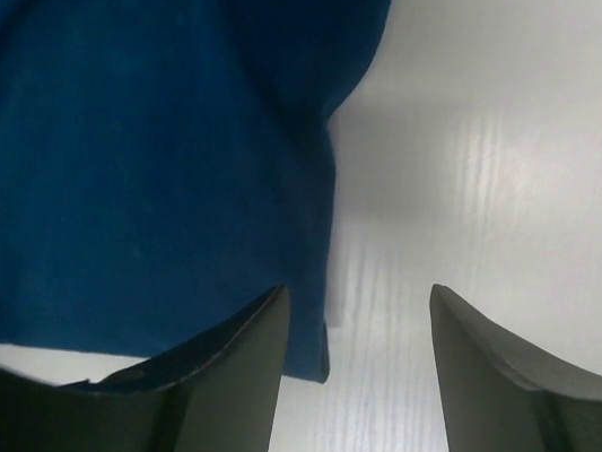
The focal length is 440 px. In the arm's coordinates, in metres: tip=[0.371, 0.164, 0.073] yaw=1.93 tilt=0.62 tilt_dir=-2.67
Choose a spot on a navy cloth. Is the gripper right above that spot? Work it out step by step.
Navy cloth: at (167, 100)
Where the gripper would land: (368, 249)
Error right in the image ≈ -0.084 m
Error up in the image ≈ 0.068 m
Image right, in the arm's axes = (cos(yaw), sin(yaw)) = (cos(1.93), sin(1.93)) = (-0.352, 0.936)
Image up, in the arm's axes = (-sin(yaw), cos(yaw)) = (-0.936, -0.352)
Move = error right × image right + error up × image up = -0.084 × (-0.352, 0.936) + 0.068 × (-0.936, -0.352) = (-0.034, -0.103) m
Goal = tip + move = (0.371, 0.164) + (-0.034, -0.103) = (0.337, 0.061) m
Distance to move = √((-0.034)² + (-0.103)²) = 0.108 m
Lined up (within 0.02 m)? 0.108 ≥ 0.02, so no
